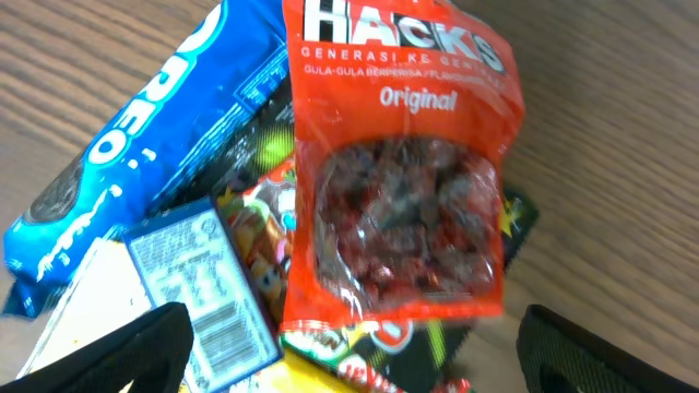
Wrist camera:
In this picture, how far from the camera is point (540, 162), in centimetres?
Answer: About 19.3 cm.
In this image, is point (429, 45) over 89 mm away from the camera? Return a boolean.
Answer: True
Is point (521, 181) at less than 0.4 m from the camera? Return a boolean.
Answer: True
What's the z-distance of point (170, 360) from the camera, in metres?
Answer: About 0.086 m.
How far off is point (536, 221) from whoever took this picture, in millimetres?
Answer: About 195 mm.
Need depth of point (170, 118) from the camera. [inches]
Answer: About 5.8 in.
